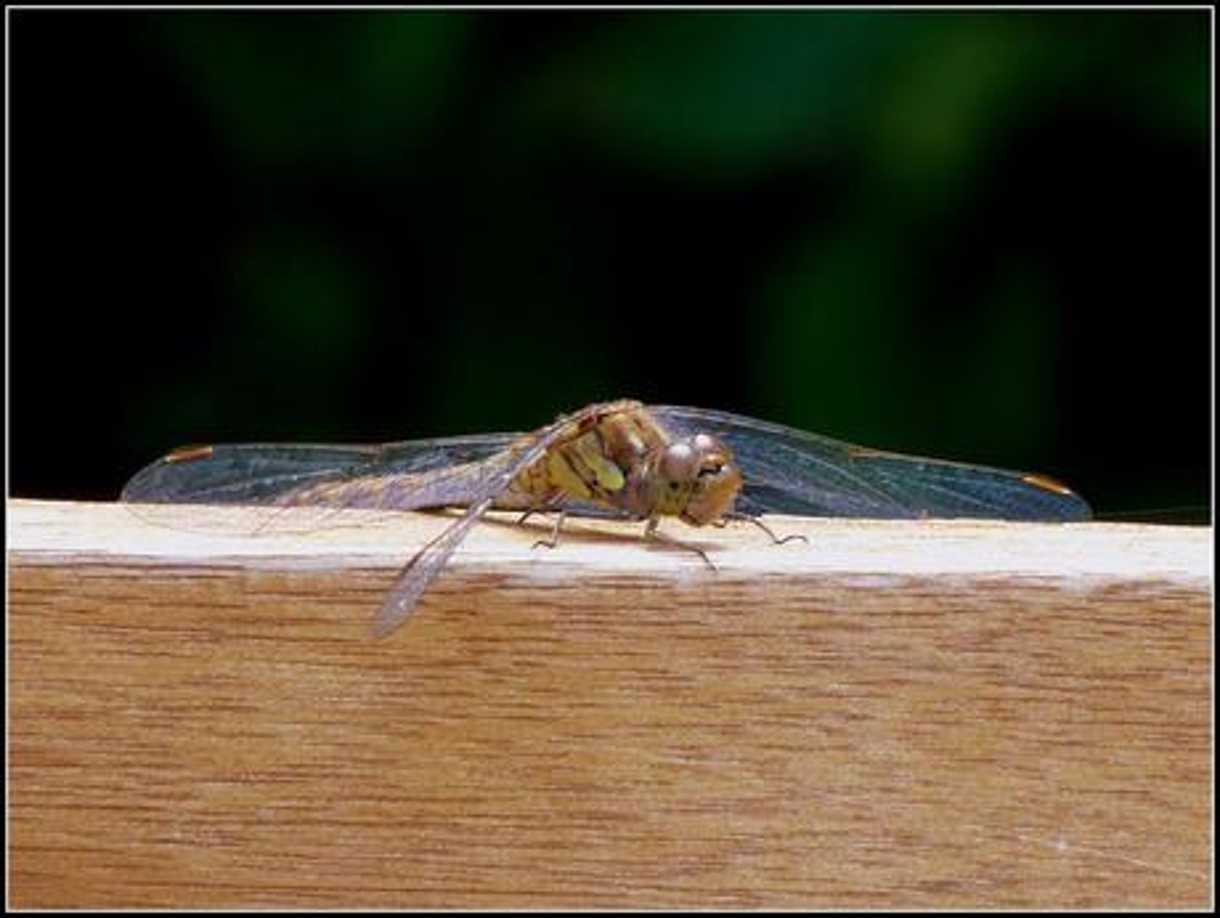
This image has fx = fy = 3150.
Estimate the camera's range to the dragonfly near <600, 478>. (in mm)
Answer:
179 millimeters
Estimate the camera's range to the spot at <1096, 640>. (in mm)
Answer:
149 millimeters
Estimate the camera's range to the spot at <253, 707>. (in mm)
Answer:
148 millimeters
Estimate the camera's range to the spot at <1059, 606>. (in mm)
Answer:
149 millimeters
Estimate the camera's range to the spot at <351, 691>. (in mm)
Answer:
148 millimeters
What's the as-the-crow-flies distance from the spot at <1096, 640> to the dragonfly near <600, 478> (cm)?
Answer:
3.9 centimeters
